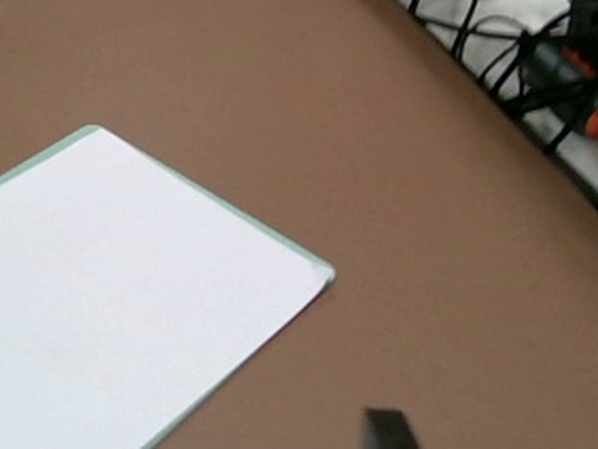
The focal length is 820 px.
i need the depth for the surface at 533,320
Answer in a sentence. In camera coordinates, the surface at 533,320 has a depth of 46.6cm.
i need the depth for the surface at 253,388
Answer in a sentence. In camera coordinates, the surface at 253,388 has a depth of 42.5cm.
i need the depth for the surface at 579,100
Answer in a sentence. In camera coordinates, the surface at 579,100 has a depth of 59.0cm.
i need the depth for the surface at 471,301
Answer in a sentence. In camera coordinates, the surface at 471,301 has a depth of 47.4cm.
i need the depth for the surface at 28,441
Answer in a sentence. In camera coordinates, the surface at 28,441 has a depth of 39.3cm.
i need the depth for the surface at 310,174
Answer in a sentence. In camera coordinates, the surface at 310,174 has a depth of 54.8cm.
